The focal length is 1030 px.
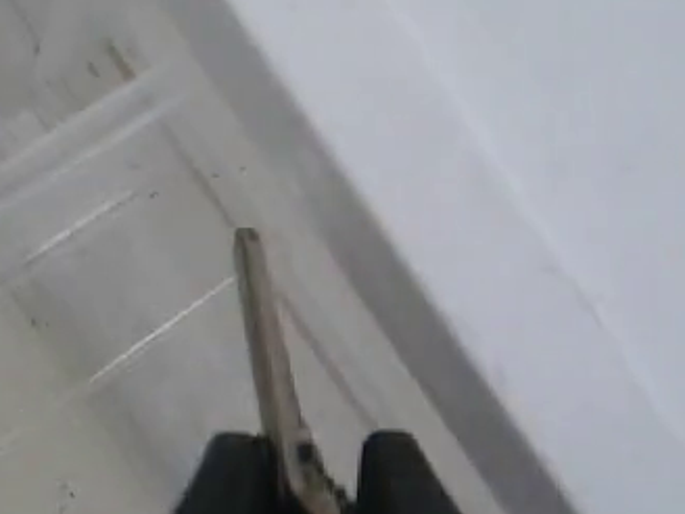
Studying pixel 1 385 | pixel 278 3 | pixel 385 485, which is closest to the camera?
pixel 385 485

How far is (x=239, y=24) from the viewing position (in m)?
0.131

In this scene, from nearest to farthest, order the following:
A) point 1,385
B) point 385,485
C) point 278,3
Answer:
point 385,485 < point 278,3 < point 1,385

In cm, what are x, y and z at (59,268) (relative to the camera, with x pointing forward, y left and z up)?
(34.9, 9.6, -0.4)

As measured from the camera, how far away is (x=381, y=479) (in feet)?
0.343

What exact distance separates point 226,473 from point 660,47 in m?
0.103

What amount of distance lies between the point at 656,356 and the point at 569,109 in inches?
1.52

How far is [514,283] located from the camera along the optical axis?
0.141 meters

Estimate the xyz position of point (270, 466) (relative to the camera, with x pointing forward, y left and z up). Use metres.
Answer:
(0.113, 0.008, -0.023)

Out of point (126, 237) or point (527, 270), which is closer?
point (527, 270)

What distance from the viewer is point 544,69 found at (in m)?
0.154

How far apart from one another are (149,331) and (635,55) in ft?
0.759

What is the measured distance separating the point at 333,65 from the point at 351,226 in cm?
2.2

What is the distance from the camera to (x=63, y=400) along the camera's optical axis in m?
0.342

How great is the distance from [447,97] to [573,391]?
0.144 feet

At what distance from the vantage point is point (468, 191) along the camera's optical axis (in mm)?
141

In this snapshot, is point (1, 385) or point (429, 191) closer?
point (429, 191)

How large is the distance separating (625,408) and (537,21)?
2.29 inches

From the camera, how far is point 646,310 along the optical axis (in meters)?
0.153

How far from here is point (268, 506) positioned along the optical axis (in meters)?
0.114

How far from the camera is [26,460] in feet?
1.097

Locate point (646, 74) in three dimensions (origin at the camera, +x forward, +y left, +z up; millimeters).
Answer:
(163, -48, 29)

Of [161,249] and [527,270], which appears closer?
[527,270]
